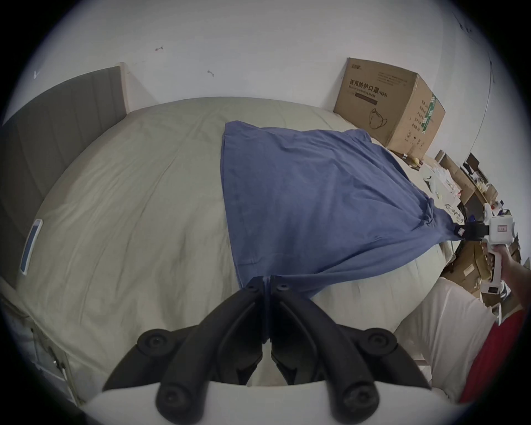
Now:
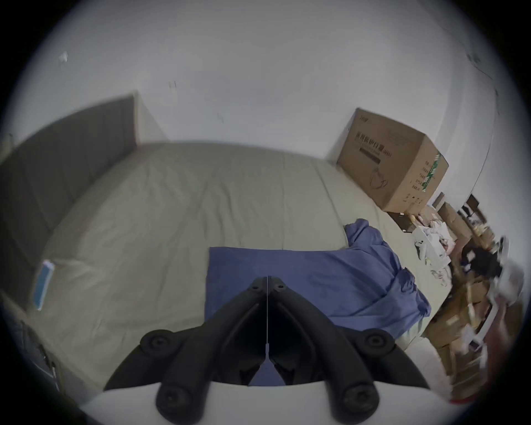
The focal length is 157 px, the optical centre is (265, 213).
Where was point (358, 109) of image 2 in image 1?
[348, 58]
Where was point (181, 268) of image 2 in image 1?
[179, 172]
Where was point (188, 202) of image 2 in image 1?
[186, 129]
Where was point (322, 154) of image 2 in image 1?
[317, 102]
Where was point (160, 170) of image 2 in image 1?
[154, 119]
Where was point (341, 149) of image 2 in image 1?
[337, 97]
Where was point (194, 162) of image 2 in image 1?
[189, 108]
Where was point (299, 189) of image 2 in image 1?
[300, 120]
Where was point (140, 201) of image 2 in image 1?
[134, 139]
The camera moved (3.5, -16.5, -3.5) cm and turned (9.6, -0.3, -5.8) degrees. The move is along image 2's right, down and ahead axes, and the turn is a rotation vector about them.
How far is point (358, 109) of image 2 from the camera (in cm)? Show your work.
In image 1: (348, 58)
Lens distortion: too large to triangulate
Estimated depth ≈ 87.3 cm
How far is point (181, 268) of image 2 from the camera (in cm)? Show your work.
In image 1: (179, 172)
Lens distortion: too large to triangulate
Estimated depth ≈ 29.6 cm
